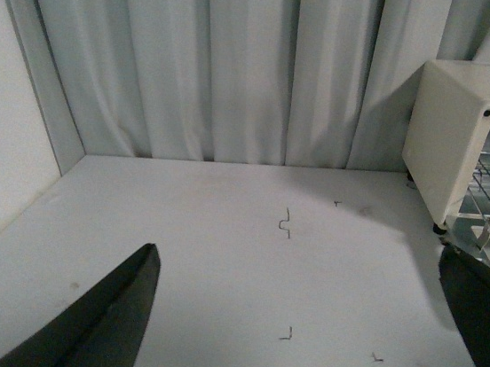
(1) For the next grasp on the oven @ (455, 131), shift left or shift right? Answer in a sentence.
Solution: Measured against the claw, the oven @ (455, 131) lies right.
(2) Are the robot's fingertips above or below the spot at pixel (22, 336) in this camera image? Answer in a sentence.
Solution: In the camera image, the robot's fingertips are above the spot at pixel (22, 336).
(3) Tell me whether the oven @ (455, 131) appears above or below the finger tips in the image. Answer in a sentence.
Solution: The oven @ (455, 131) appears above the finger tips in the image.
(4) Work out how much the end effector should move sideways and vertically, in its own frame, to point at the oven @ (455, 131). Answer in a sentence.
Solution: To line the gripper up with the oven @ (455, 131) in its own frame, it should move 234 mm to the right and 105 mm down.
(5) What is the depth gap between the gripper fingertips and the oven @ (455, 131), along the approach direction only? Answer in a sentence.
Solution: The approach depth from the fingertips to the oven @ (455, 131) is about 324 mm.
